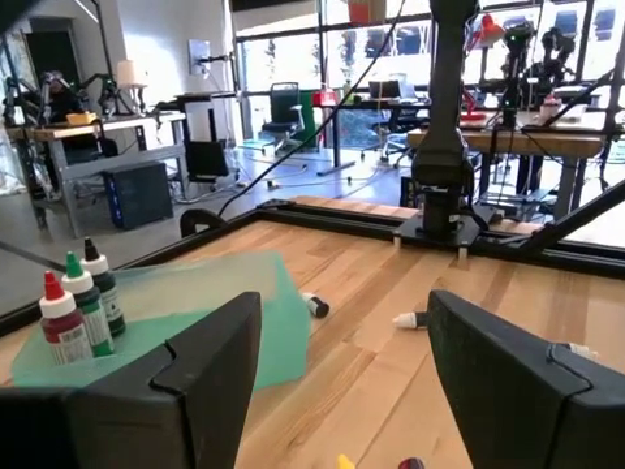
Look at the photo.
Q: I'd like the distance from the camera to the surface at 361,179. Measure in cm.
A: 425.4 cm
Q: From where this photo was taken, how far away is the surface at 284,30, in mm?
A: 5024 mm
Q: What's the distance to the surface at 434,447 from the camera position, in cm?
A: 32.3 cm
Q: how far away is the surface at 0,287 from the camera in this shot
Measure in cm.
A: 249.4 cm
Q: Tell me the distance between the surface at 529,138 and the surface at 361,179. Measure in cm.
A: 264.7 cm
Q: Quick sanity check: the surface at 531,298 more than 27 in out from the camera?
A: no
